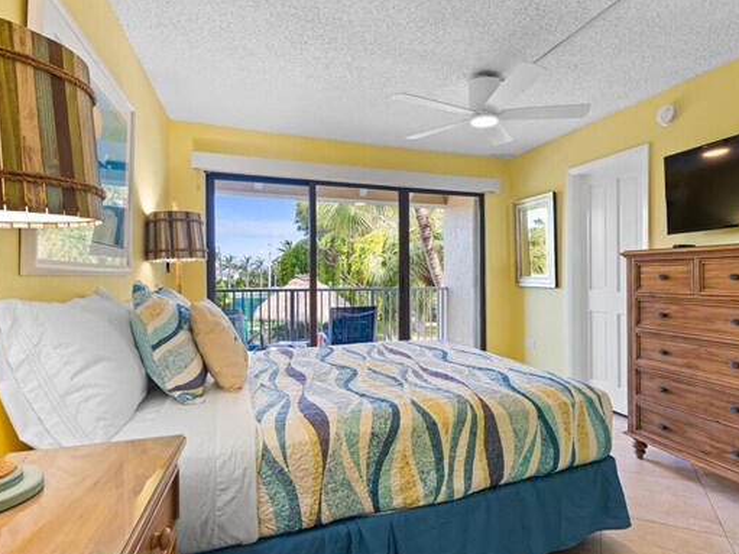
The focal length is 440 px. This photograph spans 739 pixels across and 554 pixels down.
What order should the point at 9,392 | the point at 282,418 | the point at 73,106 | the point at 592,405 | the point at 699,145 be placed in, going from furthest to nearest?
the point at 699,145
the point at 592,405
the point at 282,418
the point at 9,392
the point at 73,106

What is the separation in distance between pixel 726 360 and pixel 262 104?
11.4ft

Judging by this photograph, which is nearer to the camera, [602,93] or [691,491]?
[691,491]

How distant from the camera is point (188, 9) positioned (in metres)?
2.29

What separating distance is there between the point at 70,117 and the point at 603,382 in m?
4.08

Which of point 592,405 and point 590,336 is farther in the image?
point 590,336

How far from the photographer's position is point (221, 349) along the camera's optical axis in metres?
1.82

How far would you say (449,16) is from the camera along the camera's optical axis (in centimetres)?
222

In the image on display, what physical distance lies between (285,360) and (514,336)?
3.15 metres

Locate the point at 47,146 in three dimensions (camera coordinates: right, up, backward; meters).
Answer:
(-0.50, 0.20, -0.73)

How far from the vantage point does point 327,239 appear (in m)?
4.45

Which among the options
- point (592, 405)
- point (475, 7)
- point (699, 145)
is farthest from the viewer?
point (699, 145)

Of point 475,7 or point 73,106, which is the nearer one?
point 73,106

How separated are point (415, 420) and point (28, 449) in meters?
1.13

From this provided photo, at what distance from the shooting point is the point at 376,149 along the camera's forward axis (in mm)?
4445

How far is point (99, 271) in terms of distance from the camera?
2.08 meters

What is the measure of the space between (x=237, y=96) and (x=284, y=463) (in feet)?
9.25

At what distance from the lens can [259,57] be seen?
2728 mm

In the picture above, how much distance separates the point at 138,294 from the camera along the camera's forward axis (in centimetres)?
173

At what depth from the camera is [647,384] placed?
2.62 metres

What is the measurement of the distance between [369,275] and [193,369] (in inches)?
126

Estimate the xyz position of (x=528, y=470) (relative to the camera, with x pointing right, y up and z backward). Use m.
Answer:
(0.61, -0.74, -1.62)

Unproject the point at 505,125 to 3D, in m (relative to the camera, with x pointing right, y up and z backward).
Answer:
(1.21, 1.33, -3.79)
